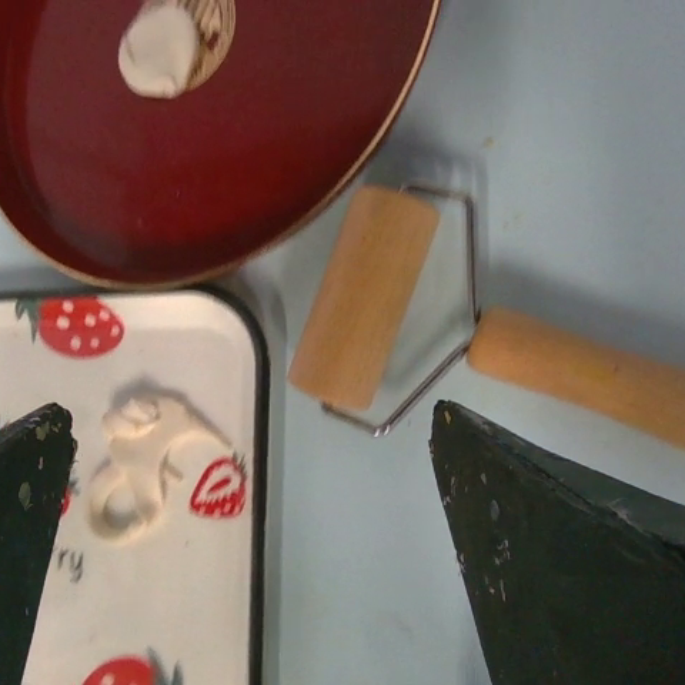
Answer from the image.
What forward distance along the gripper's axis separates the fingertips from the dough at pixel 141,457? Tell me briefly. 3.2in or so.
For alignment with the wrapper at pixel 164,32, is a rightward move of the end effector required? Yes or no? No
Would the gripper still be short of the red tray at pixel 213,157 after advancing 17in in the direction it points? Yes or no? No
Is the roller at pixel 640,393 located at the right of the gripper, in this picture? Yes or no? Yes
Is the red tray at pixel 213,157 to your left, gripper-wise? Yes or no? Yes
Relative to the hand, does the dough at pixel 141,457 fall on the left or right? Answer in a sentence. I'm going with left.
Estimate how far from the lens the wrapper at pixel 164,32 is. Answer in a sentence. I'd estimate 13.8in.
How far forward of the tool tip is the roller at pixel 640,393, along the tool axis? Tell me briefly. 1.9in in the pointing direction.
